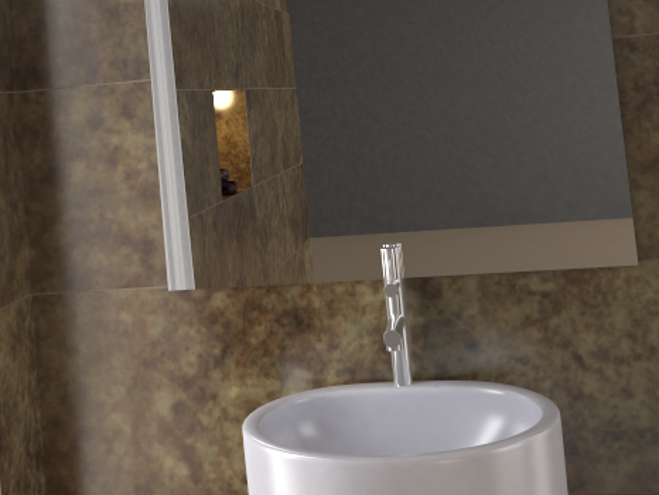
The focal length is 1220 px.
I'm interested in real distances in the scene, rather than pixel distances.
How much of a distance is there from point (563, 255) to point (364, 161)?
347 millimetres

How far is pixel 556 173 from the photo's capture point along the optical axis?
2040 mm

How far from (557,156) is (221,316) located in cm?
62

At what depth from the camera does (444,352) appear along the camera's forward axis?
82.9 inches

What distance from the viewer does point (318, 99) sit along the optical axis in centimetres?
207

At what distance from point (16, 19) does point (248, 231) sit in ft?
1.83

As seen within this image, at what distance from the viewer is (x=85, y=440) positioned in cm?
219

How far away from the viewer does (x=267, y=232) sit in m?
2.10

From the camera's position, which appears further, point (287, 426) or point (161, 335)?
point (161, 335)

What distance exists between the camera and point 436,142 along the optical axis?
206 centimetres

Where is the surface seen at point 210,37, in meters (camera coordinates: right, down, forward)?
(-0.20, -0.36, 2.07)

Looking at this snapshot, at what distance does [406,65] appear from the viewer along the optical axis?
2.04m

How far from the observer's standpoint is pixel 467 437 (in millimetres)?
2042

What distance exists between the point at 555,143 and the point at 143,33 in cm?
71

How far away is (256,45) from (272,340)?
0.50m

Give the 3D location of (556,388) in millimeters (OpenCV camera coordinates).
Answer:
(357, 214, 2094)

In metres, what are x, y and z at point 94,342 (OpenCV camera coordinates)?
(-0.41, 0.16, 2.17)

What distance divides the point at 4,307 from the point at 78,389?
223 millimetres

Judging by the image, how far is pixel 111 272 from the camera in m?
2.15
